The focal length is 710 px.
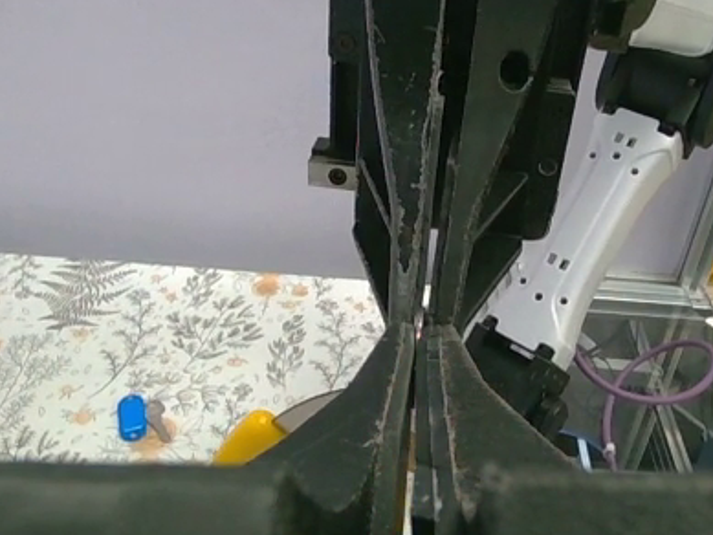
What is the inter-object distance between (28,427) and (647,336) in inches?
24.26

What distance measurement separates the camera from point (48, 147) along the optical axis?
0.823 meters

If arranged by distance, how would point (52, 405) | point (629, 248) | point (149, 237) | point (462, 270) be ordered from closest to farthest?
1. point (462, 270)
2. point (52, 405)
3. point (629, 248)
4. point (149, 237)

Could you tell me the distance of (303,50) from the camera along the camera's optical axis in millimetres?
730

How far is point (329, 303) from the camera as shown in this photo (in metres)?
0.787

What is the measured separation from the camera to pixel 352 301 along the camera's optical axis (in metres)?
0.790

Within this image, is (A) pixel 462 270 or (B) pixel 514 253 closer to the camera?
(A) pixel 462 270

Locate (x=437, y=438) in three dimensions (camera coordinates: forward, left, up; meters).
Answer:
(0.086, -0.010, -0.021)

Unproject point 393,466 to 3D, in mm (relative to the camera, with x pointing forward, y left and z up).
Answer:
(79, -4, -22)

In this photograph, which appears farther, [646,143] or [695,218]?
[695,218]

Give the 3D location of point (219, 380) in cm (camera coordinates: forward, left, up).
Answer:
(69.0, 12.8, -10.6)

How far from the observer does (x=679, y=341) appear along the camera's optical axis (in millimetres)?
737

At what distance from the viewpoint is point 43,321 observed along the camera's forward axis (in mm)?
756

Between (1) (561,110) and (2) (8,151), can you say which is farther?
(2) (8,151)

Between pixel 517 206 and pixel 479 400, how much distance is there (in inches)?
4.67

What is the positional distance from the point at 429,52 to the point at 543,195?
6.5cm

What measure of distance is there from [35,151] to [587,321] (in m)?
0.648

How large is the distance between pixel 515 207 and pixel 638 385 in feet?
1.848

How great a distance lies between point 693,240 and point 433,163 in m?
0.726

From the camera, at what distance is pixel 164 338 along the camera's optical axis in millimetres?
736

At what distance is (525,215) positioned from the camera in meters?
0.211

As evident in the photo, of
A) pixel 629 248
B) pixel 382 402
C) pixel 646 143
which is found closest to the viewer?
pixel 382 402

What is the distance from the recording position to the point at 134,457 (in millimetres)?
615
